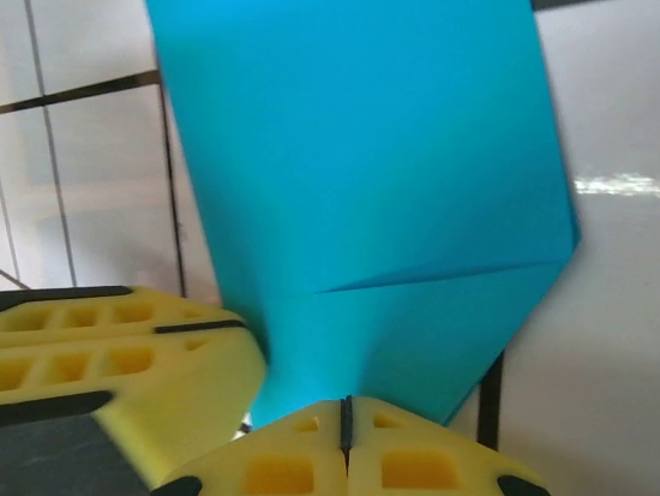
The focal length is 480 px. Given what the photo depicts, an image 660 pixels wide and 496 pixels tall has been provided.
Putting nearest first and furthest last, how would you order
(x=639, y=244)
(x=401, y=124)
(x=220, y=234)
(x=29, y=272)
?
(x=639, y=244)
(x=401, y=124)
(x=220, y=234)
(x=29, y=272)

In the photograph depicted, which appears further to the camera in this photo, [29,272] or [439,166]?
[29,272]

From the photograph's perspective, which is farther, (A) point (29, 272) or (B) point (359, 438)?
(A) point (29, 272)

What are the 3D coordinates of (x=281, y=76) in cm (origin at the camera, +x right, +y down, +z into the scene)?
(-1.0, -3.6, 10.0)

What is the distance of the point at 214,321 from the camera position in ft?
0.388

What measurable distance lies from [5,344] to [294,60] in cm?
8.9

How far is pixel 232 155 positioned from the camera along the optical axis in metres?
0.117

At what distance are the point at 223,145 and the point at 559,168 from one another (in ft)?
0.263

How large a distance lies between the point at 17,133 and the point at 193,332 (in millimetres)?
186

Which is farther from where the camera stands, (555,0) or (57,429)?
(57,429)

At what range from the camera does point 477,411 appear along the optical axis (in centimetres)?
8.3

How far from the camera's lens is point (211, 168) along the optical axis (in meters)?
0.124

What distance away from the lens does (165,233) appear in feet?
0.489

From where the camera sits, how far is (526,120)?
68mm

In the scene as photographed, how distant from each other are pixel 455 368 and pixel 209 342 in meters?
0.056

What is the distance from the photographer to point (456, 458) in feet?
0.220

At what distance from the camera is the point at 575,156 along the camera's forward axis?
64 millimetres

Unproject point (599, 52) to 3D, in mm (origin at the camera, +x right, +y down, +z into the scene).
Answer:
(35, -25, 60)

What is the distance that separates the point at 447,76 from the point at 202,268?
0.090 meters

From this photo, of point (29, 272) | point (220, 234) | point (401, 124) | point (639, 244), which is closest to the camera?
point (639, 244)

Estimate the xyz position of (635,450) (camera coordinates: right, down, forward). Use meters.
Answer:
(0.044, 0.029, 0.066)

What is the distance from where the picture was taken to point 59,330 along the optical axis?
112 millimetres
